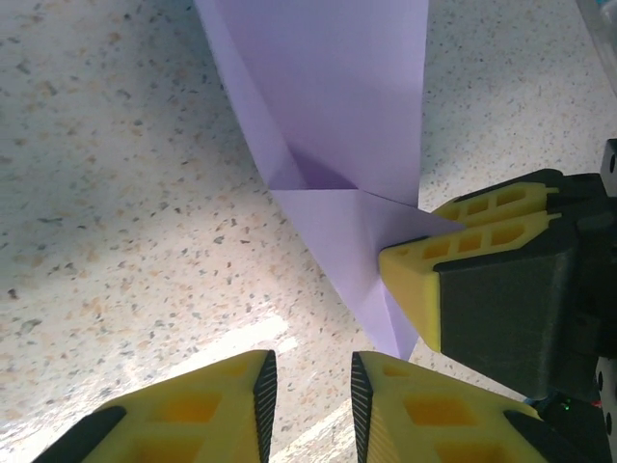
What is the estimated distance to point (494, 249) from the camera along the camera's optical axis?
114 mm

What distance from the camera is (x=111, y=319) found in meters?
0.139

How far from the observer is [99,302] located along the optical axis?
0.448 feet

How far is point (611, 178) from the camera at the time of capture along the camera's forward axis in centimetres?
12.8

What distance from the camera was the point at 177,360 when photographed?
15.4 cm

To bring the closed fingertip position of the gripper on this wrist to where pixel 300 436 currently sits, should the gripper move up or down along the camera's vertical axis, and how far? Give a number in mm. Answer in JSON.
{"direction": "down", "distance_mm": 72}

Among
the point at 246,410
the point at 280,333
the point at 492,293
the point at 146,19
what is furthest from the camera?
the point at 280,333

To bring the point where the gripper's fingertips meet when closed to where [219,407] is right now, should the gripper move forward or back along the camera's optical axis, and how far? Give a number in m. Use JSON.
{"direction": "back", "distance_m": 0.029}

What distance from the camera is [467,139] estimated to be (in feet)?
0.813

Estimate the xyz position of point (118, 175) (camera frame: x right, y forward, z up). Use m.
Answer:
(-0.069, 0.136, 0.020)

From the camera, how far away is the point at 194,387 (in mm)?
70

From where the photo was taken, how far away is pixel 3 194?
0.388 feet

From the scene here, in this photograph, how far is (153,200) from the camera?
5.65 inches

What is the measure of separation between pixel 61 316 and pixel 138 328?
0.087 feet

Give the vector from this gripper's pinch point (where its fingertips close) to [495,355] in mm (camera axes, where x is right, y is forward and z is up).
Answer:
(60, 29, -7)

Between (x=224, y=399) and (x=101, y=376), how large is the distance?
0.098m

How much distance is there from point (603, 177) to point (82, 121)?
18.7 centimetres

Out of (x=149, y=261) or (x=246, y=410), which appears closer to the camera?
(x=246, y=410)

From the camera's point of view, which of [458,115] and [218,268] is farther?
[458,115]

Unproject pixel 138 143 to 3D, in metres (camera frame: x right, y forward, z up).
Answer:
(-0.063, 0.139, 0.033)

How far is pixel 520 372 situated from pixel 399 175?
7.9 centimetres

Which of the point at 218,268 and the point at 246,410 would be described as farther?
the point at 218,268

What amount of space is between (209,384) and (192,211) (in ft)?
0.306

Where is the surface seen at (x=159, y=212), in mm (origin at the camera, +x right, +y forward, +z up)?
(-58, 145, 7)

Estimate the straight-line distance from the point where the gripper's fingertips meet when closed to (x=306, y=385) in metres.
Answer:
0.108

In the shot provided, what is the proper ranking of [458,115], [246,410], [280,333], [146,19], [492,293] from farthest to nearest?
[458,115] → [280,333] → [146,19] → [492,293] → [246,410]

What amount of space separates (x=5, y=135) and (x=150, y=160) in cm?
4.4
